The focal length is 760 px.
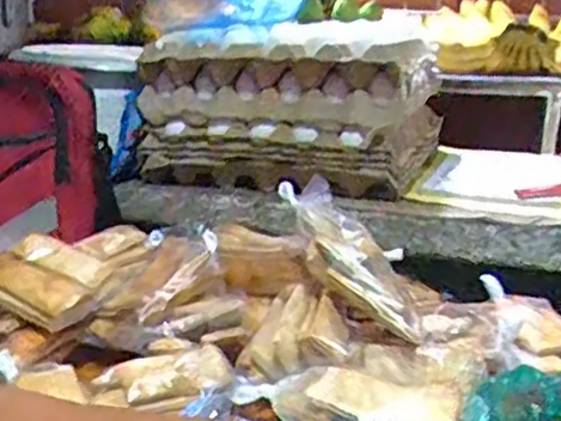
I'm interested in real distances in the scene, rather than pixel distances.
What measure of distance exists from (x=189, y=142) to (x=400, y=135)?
0.744 ft

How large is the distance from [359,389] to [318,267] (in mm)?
113

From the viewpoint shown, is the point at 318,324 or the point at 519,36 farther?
the point at 519,36

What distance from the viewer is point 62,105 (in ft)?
2.437

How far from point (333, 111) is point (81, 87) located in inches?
9.92

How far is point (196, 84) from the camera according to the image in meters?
0.801

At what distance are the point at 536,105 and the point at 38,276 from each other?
64.9cm

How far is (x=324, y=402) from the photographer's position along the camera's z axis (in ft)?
1.576

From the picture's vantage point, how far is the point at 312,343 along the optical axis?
536mm

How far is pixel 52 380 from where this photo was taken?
20.58 inches

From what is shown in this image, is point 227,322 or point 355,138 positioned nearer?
point 227,322

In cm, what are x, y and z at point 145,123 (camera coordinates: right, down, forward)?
(-14.6, -9.3, 81.3)

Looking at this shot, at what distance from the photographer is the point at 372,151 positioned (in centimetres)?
73.6

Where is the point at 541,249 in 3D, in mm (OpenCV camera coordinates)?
(239, 36, 705)

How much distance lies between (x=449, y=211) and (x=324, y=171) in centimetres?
12.8

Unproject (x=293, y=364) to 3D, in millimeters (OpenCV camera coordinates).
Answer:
(9, 111, 548)

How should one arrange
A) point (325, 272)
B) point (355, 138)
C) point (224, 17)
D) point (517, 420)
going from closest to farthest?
point (517, 420)
point (325, 272)
point (355, 138)
point (224, 17)

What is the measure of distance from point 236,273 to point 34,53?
48.2 centimetres

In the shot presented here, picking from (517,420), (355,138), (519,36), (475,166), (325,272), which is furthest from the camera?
(475,166)

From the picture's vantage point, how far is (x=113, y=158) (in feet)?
2.635

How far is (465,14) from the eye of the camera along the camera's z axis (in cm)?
112.5

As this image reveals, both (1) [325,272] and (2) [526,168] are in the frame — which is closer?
(1) [325,272]

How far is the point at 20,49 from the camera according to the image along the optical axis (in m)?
0.977
